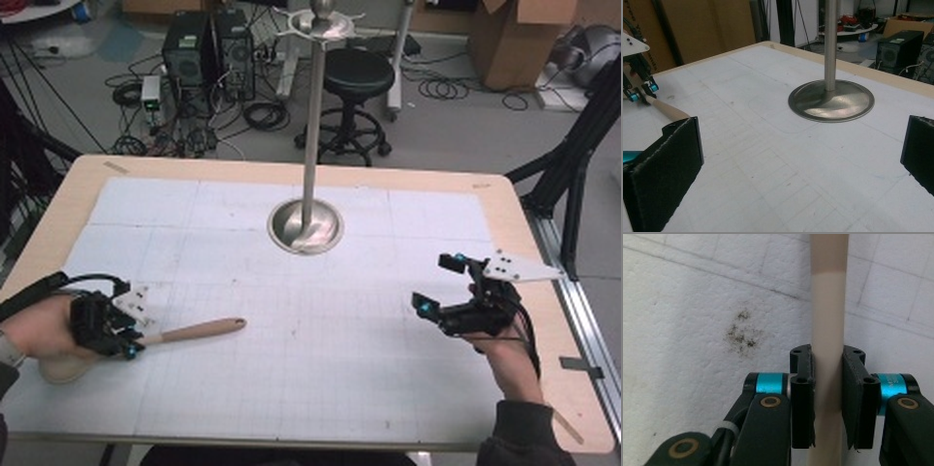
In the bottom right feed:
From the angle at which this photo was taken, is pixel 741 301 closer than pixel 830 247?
No

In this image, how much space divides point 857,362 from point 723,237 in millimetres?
84

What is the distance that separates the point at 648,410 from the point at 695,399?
0.02m

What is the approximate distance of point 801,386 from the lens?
0.07m

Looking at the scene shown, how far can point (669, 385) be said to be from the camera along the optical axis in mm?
118

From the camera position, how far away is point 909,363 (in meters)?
0.10

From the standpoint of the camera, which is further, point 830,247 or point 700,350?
point 700,350

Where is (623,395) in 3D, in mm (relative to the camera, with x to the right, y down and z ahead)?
(-75, 22, 121)

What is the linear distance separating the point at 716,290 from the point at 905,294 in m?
0.09

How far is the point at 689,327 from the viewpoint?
0.378 ft

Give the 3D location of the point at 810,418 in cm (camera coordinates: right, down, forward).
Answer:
(1.0, 2.2, 7.3)

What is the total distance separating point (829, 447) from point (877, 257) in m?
0.09

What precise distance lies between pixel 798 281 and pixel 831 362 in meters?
0.04

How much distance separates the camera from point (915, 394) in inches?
2.77

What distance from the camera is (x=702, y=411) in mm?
116

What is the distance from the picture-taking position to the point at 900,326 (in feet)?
0.34

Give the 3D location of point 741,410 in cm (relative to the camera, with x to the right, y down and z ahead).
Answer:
(-1.1, 1.9, 7.3)

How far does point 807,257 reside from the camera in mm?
107

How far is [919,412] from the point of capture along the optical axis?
61 mm

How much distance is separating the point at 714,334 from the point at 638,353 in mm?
38
